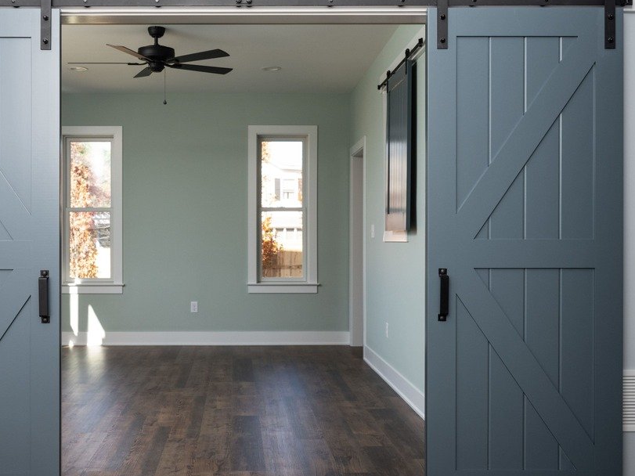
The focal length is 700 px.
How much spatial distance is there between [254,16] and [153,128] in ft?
16.0

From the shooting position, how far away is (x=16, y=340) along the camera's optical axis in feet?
8.51

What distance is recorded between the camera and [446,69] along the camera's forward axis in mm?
2689

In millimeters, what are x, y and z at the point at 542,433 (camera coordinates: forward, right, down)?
(2768, 860, 750)

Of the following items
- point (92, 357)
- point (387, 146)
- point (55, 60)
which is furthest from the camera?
point (92, 357)

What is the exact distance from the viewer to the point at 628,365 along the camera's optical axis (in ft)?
9.30

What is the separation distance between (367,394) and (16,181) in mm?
3317

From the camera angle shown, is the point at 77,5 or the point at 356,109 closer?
the point at 77,5

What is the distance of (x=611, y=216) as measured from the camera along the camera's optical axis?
2.77 m

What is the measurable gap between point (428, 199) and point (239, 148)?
492 cm

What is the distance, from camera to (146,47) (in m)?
4.99

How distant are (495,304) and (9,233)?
187 cm

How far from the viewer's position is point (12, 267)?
8.48 ft

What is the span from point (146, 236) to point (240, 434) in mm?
3747

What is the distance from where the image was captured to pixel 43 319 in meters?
2.59

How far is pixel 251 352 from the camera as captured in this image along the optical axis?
6.93m

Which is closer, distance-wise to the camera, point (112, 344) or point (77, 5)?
point (77, 5)

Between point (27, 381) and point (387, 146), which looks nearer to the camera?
point (27, 381)

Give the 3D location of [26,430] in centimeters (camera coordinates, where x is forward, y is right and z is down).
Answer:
(261, -110, 73)

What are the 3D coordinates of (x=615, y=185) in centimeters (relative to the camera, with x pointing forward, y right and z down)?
(277, 115, -20)

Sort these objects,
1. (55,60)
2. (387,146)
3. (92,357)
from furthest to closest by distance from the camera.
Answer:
(92,357) > (387,146) > (55,60)

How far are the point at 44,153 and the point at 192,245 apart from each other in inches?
190

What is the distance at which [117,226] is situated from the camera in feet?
24.0
